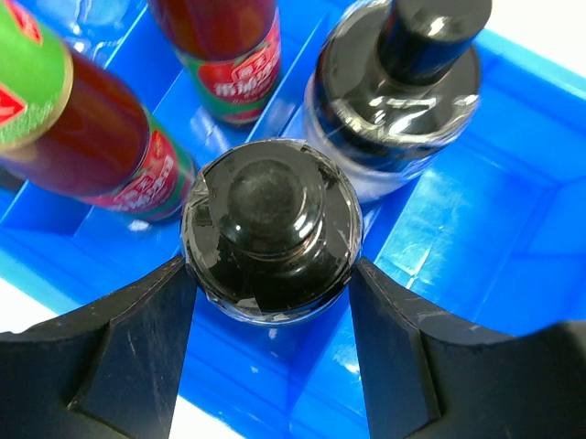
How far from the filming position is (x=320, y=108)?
0.126 meters

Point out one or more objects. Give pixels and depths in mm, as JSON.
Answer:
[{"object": "squat black-capped jar", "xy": [272, 230], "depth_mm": 84}, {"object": "blue tray", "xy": [476, 230], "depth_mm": 222}]

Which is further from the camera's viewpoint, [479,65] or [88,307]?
[479,65]

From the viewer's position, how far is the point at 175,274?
0.107 metres

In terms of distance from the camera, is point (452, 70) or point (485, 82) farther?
point (485, 82)

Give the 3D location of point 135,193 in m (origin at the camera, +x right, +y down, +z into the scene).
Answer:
(-0.067, -0.013, 0.161)

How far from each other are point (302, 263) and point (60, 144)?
84mm

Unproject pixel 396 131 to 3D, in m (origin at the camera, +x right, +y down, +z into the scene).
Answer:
(0.035, -0.029, 0.114)

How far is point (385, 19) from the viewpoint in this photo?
0.311 feet

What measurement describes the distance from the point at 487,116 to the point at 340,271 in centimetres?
14.2

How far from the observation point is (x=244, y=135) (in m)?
0.234

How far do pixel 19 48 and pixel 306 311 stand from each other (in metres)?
0.103

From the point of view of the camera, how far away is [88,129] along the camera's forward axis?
0.382 ft

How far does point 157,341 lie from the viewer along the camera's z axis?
0.068m

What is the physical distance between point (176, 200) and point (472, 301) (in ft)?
0.610

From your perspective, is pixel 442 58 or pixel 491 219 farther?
pixel 491 219

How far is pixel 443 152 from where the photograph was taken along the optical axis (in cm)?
22.8

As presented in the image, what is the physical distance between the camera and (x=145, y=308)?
0.088 meters
